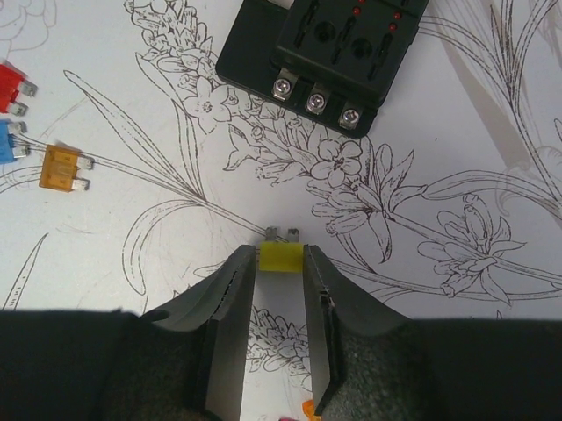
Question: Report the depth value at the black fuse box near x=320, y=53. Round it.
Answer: I'd estimate 13 centimeters.

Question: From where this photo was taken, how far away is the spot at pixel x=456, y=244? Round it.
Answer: About 15 centimeters from the camera.

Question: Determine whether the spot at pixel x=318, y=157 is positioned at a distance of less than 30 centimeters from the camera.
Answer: yes

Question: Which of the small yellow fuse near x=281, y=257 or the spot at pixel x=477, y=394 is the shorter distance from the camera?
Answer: It's the spot at pixel x=477, y=394.

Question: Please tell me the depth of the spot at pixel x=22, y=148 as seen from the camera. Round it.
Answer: That's 15 centimeters.

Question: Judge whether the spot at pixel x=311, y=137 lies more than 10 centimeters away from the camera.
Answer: yes

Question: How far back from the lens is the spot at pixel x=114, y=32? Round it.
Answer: Maybe 15 centimeters.

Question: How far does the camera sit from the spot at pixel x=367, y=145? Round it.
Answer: It's 15 centimeters away.

